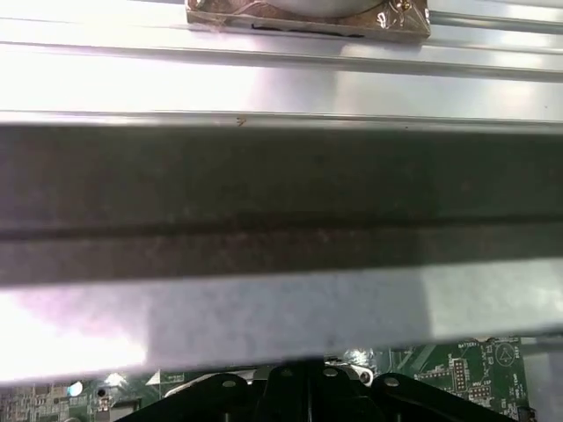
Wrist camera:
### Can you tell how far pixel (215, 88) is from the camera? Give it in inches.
about 8.5 inches

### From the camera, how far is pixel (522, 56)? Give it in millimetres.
about 254 millimetres

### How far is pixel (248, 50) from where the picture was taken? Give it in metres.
about 0.220 metres

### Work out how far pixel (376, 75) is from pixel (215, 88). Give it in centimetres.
about 10.8 centimetres

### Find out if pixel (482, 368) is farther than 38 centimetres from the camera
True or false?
false

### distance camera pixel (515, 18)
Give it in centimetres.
about 25.7 centimetres

